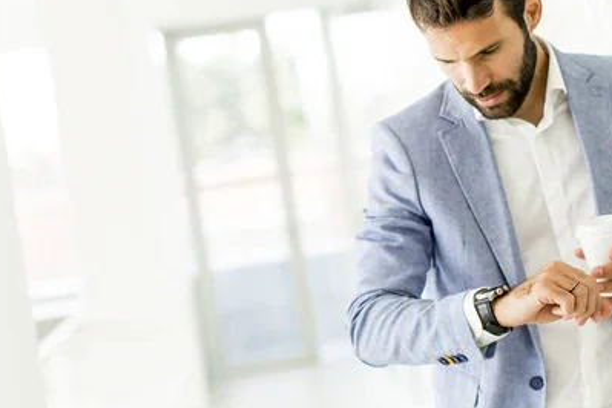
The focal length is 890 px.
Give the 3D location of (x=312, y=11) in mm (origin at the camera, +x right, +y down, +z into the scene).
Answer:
(52, -1643, 7566)

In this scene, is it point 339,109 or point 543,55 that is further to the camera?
point 339,109

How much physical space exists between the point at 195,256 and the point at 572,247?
6.37m

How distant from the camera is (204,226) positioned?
769 cm

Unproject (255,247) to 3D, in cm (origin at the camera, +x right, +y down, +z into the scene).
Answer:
(-44, 38, 779)

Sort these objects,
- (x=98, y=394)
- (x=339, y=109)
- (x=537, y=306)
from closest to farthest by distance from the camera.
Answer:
(x=537, y=306), (x=98, y=394), (x=339, y=109)

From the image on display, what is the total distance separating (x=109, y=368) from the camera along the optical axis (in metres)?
4.62

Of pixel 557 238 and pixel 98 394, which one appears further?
pixel 98 394

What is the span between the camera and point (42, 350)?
3.11 metres

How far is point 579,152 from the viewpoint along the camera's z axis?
59.6 inches

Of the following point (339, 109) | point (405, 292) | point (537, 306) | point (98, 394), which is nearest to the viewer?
point (537, 306)

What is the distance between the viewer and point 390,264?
146 cm

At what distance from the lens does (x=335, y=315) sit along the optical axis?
25.9 feet

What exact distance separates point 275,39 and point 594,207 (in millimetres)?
6405

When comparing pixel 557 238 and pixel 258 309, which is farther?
pixel 258 309

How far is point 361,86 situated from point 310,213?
2280mm

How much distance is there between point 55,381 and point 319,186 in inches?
185

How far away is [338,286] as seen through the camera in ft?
26.0

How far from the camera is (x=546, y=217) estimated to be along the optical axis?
150 centimetres

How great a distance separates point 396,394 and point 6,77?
4251 mm

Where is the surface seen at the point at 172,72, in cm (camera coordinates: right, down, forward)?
(-115, -113, 763)

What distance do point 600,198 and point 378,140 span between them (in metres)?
0.38

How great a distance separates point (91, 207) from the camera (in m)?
4.57
